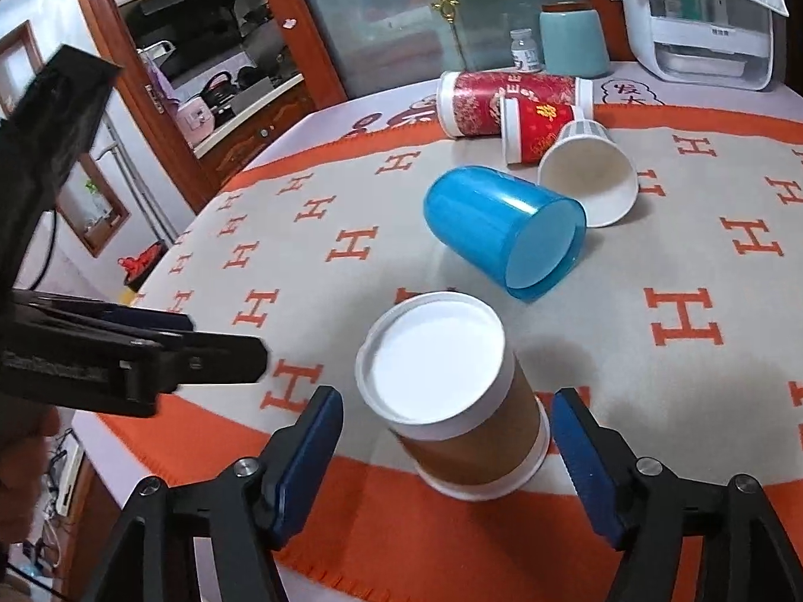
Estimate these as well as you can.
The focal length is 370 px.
Is the claim 'the brown paper cup at pixel <438, 371> is nearer the camera than the blue plastic cup at pixel <520, 232>' false? no
For a time-of-flight sensor at the lens, would the blue plastic cup at pixel <520, 232> or the brown paper cup at pixel <438, 371> return its echo earlier? Answer the brown paper cup at pixel <438, 371> or the blue plastic cup at pixel <520, 232>. the brown paper cup
